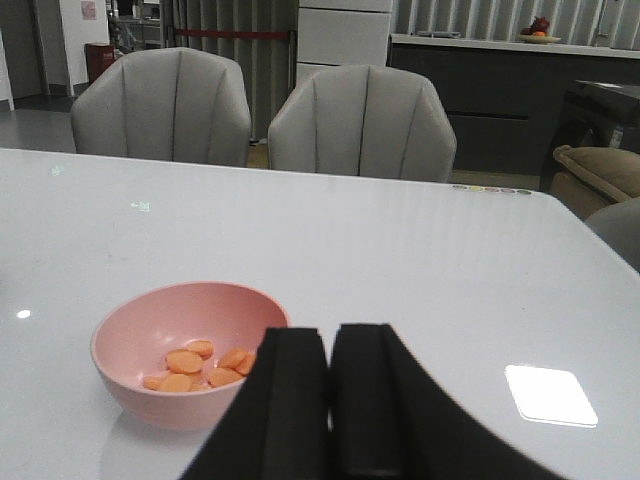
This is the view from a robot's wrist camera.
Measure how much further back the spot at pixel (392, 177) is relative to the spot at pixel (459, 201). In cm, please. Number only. 49.5
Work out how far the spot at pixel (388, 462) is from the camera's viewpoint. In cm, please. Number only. 7.6
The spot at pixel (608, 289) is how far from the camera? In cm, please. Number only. 56.4
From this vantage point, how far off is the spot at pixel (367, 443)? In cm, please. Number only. 8.0
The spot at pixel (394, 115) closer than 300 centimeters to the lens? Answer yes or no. Yes.
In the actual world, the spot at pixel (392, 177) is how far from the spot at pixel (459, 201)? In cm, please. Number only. 50.4
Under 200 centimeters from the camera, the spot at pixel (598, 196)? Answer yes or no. Yes.
